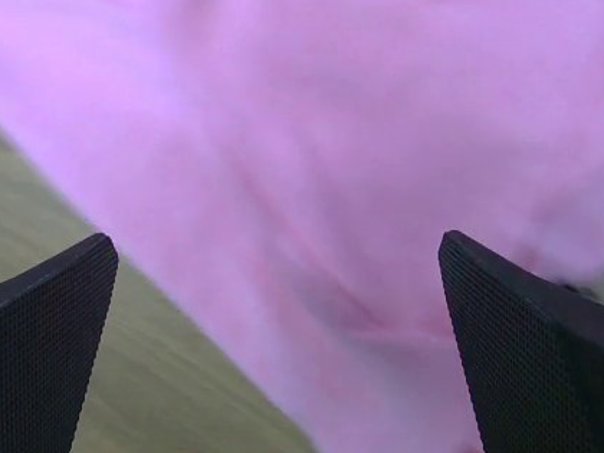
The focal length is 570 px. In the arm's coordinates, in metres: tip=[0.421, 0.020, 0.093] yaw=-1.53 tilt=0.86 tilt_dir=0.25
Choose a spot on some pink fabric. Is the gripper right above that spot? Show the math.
Pink fabric: pixel (294, 52)
Spot straight below the gripper: (324, 216)
Offset right in the picture: about -0.012 m
Offset up in the picture: about 0.062 m
Picture right, in the arm's axes = (cos(yaw), sin(yaw)) = (cos(-1.53), sin(-1.53)) = (0.041, -0.999)
Picture up, in the arm's axes = (-sin(yaw), cos(yaw)) = (0.999, 0.041)
Move = offset right * picture right + offset up * picture up = -0.012 * (0.041, -0.999) + 0.062 * (0.999, 0.041) = (0.061, 0.015) m
Goal = tip + move = (0.421, 0.020) + (0.061, 0.015) = (0.482, 0.035) m
Distance to move = sqrt(0.061^2 + 0.015^2) = 0.063 m
Lined up (within 0.02 m)? 0.063 >= 0.02, so no
